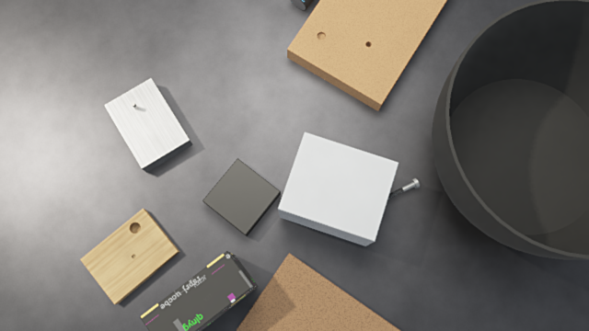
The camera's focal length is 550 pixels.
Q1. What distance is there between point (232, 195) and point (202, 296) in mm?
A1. 127 millimeters

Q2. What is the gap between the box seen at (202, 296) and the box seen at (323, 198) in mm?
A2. 66 millimeters

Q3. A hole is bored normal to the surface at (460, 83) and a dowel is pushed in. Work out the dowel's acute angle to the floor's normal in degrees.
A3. 69 degrees

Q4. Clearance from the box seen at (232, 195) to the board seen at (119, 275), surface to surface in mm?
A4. 56 millimeters

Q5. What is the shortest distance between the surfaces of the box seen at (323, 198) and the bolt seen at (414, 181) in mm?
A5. 4 millimeters

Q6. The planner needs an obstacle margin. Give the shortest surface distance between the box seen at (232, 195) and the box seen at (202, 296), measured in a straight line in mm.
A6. 24 millimeters

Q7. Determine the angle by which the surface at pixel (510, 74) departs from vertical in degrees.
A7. 30 degrees

